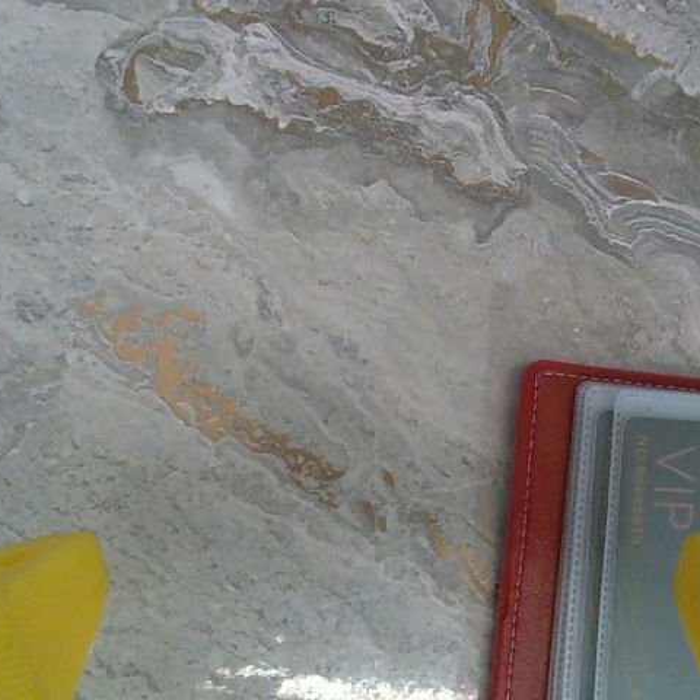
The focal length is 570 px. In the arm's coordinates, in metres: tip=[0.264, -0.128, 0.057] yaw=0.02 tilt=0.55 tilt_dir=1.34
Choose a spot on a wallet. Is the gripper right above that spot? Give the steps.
Wallet: pixel (635, 460)
Where the gripper would land: (362, 514)
Offset right in the picture: about 0.069 m
Offset up in the picture: about 0.012 m
Picture right, in the arm's axes = (cos(yaw), sin(yaw)) = (cos(0.02), sin(0.02)) = (1.000, 0.020)
Picture up, in the arm's axes = (-sin(yaw), cos(yaw)) = (-0.020, 1.000)
Move = offset right * picture right + offset up * picture up = 0.069 * (1.000, 0.020) + 0.012 * (-0.020, 1.000) = (0.069, 0.013) m
Goal = tip + move = (0.264, -0.128) + (0.069, 0.013) = (0.333, -0.115) m
Length of the move = sqrt(0.069^2 + 0.013^2) = 0.070 m
Lined up (within 0.02 m)? 0.070 >= 0.02, so no
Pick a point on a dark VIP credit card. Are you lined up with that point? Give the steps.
Dark VIP credit card: pixel (693, 477)
Where the gripper would land: (362, 514)
Offset right in the picture: about 0.084 m
Offset up in the picture: about 0.007 m
Picture right, in the arm's axes = (cos(yaw), sin(yaw)) = (cos(0.02), sin(0.02)) = (1.000, 0.020)
Picture up, in the arm's axes = (-sin(yaw), cos(yaw)) = (-0.020, 1.000)
Move = offset right * picture right + offset up * picture up = 0.084 * (1.000, 0.020) + 0.007 * (-0.020, 1.000) = (0.084, 0.009) m
Goal = tip + move = (0.264, -0.128) + (0.084, 0.009) = (0.348, -0.119) m
Length of the move = sqrt(0.084^2 + 0.009^2) = 0.084 m
Lined up (within 0.02 m)? 0.084 >= 0.02, so no
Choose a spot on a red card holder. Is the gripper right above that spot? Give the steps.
Red card holder: pixel (551, 382)
Where the gripper would land: (362, 514)
Offset right in the picture: about 0.048 m
Offset up in the picture: about 0.031 m
Picture right, in the arm's axes = (cos(yaw), sin(yaw)) = (cos(0.02), sin(0.02)) = (1.000, 0.020)
Picture up, in the arm's axes = (-sin(yaw), cos(yaw)) = (-0.020, 1.000)
Move = offset right * picture right + offset up * picture up = 0.048 * (1.000, 0.020) + 0.031 * (-0.020, 1.000) = (0.047, 0.032) m
Goal = tip + move = (0.264, -0.128) + (0.047, 0.032) = (0.311, -0.096) m
Length of the move = sqrt(0.047^2 + 0.032^2) = 0.057 m
Lined up (within 0.02 m)? 0.057 >= 0.02, so no
